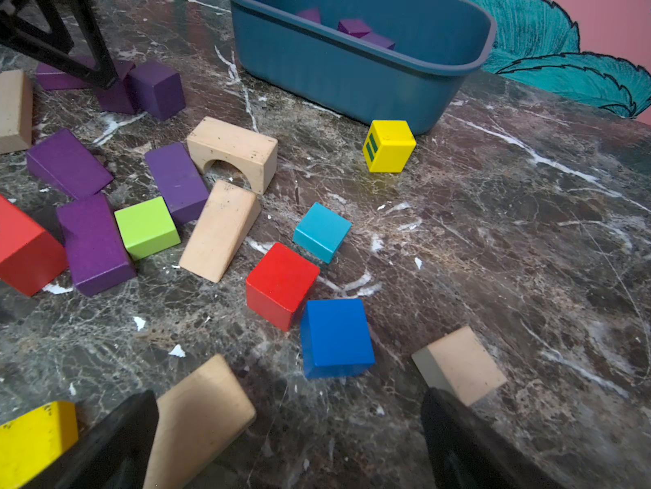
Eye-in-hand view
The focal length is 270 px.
**Question:** In the horizontal range covered by the purple brick at pixel (99, 262) and the blue cube at pixel (338, 353), is the blue cube at pixel (338, 353) at the left or right end?
**Answer:** right

**Question:** If the yellow cube at pixel (390, 143) were turned to face the purple brick at pixel (99, 262), would it be facing to the right or left in the photo?
**Answer:** left

**Question:** If someone said the yellow cube at pixel (390, 143) is farther from the camera than the blue cube at pixel (338, 353), would they be wrong or right?
**Answer:** right

**Question:** If an ultrasonic sensor beside the lens pinged both, which echo would return last: the yellow cube at pixel (390, 143) or the blue cube at pixel (338, 353)?
**Answer:** the yellow cube

